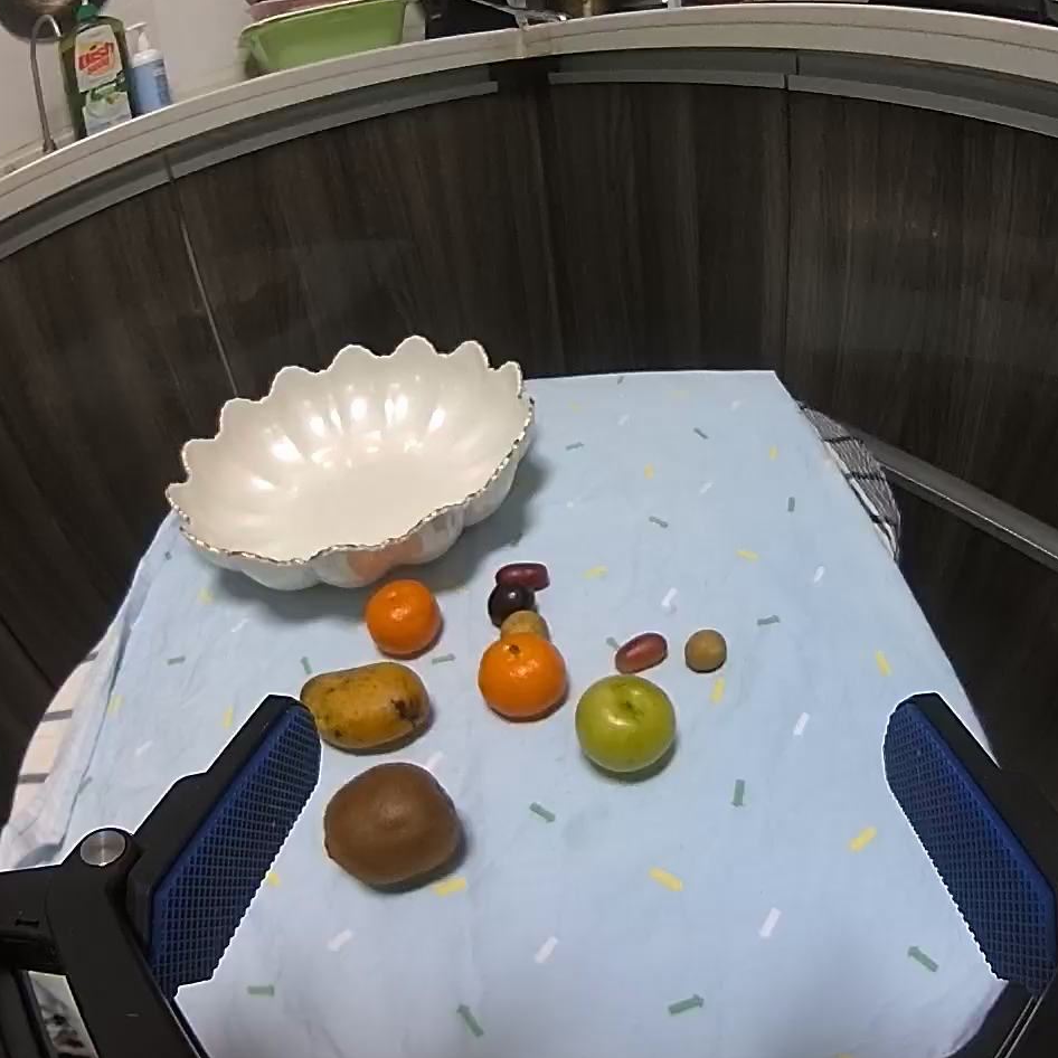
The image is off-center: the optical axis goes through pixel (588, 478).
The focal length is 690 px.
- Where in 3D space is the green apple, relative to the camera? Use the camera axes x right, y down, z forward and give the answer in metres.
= (0.011, 0.101, 0.305)
